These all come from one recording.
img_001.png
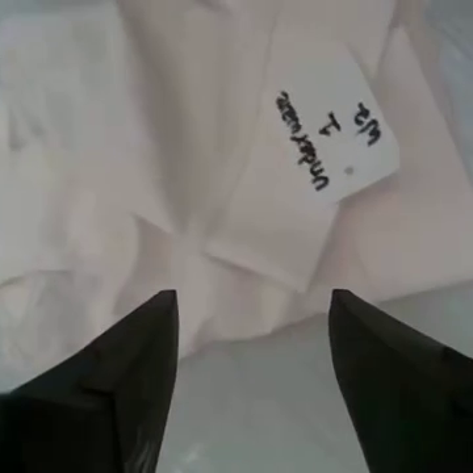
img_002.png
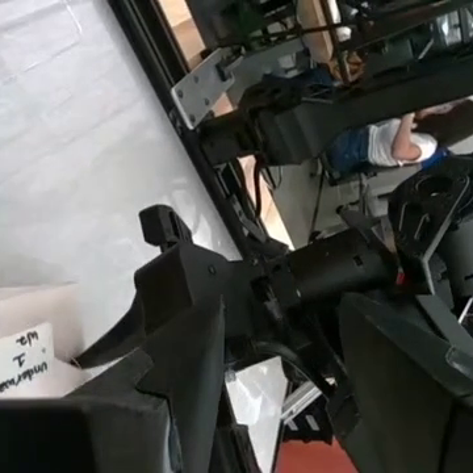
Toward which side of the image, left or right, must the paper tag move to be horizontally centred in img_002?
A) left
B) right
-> B
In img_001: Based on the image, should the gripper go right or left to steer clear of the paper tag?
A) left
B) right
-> A
